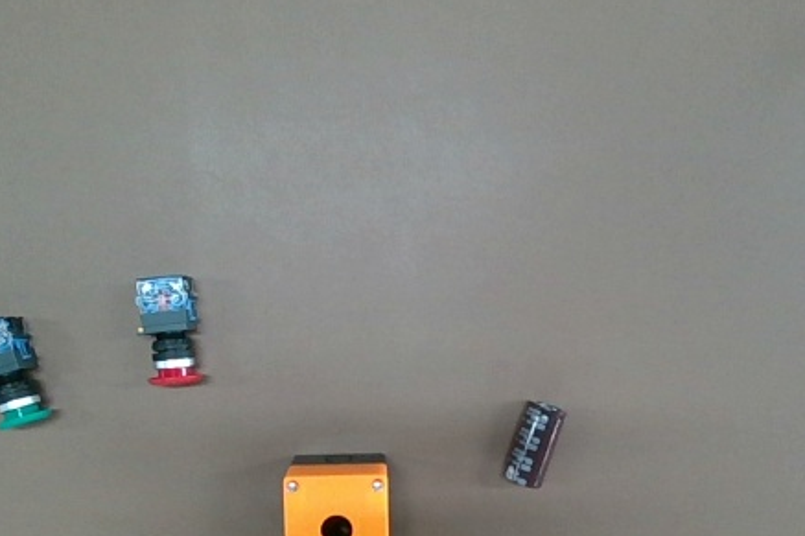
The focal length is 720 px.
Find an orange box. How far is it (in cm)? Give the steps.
Position in the image: (334, 494)
Edges: (284, 520), (387, 518)
Size in pixels = sqrt((387 - 284)^2 + (520 - 518)^2) = 103 px
Real size ≈ 7.1 cm
Depth = focal length * real size / size in pixels = 720 * 7.1 / 103 = 49.6 cm
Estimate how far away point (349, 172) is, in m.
0.523
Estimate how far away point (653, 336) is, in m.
0.547
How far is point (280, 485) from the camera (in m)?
0.553
